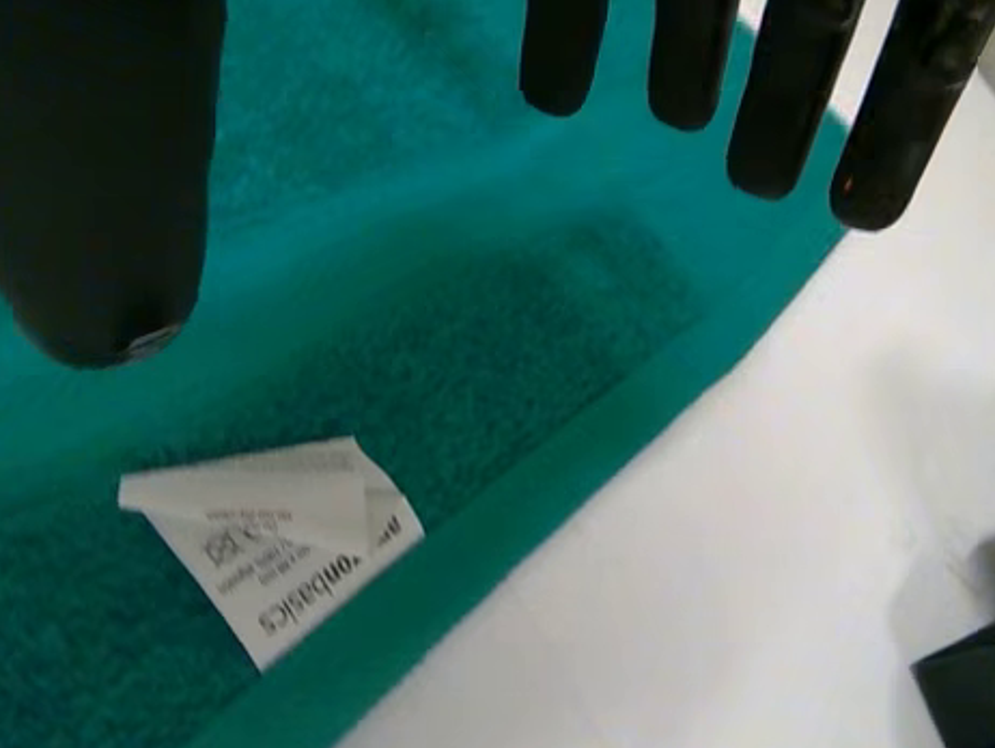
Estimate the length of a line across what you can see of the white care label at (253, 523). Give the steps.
Real size ~ 4.4 cm
Edge pixels: (194, 574), (352, 440)
Size in the image = sqrt((352 - 194)**2 + (574 - 440)**2) = 207 px
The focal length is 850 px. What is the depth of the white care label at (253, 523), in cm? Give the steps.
Depth = focal length * real size / size in the image = 850 * 4.4 / 207 = 18.1 cm
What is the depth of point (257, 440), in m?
0.187
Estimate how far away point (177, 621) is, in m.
0.162
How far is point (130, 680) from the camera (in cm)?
15.4
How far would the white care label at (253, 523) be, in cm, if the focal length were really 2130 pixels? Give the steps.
Depth = focal length * real size / size in the image = 2130 * 4.4 / 207 = 45.3 cm
